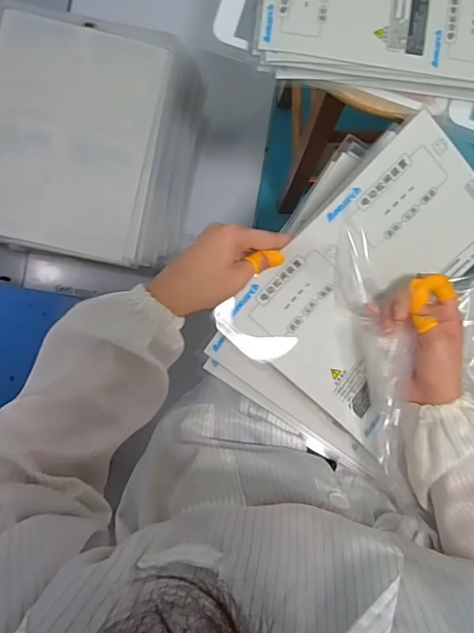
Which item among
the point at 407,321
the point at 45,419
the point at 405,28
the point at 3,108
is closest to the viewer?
the point at 45,419

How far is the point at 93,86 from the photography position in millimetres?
794

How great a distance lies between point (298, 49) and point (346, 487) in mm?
457

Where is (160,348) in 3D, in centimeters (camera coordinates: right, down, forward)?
(-5.8, 2.5, 39.4)

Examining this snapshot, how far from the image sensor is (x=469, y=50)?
46.7cm

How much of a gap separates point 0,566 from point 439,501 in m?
0.347

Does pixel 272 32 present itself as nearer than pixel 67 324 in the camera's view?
No

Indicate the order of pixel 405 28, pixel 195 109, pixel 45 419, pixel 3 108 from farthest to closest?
1. pixel 195 109
2. pixel 3 108
3. pixel 405 28
4. pixel 45 419

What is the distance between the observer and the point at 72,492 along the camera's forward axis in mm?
381

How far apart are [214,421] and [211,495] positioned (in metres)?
0.082

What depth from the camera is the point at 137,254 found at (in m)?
0.824

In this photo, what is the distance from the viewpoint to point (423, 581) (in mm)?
261

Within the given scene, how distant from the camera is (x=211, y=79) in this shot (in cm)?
104.2

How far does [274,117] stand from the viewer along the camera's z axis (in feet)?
3.595

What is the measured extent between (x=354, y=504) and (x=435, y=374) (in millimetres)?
139

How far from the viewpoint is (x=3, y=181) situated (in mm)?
825

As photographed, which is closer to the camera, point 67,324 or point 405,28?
point 67,324

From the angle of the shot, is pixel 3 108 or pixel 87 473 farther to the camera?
pixel 3 108

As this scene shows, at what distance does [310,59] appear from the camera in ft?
1.593

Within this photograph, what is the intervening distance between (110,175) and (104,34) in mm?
240

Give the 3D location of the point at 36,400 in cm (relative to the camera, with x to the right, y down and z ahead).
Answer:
(-14.9, 6.4, 38.2)

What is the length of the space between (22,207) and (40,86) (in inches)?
7.84

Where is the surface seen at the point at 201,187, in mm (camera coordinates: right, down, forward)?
(-73, -309, 1104)
